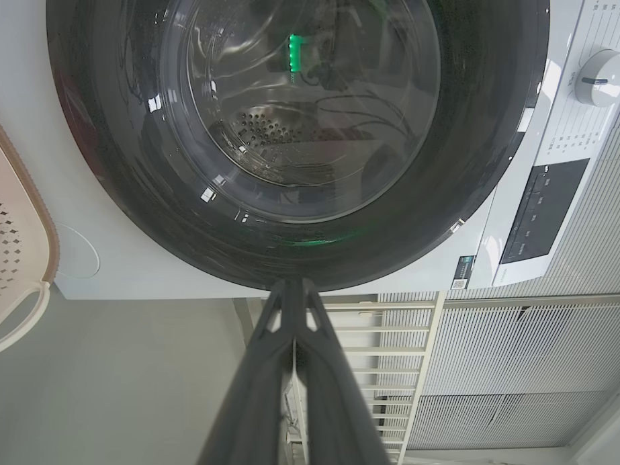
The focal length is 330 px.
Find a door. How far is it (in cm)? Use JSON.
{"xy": [467, 167], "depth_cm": 36.7}
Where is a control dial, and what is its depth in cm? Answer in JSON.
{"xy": [598, 77], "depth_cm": 33.5}
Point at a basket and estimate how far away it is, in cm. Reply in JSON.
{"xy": [31, 228], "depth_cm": 40.4}
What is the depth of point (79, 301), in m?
0.641
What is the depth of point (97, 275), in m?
0.530
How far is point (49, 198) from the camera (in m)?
0.444
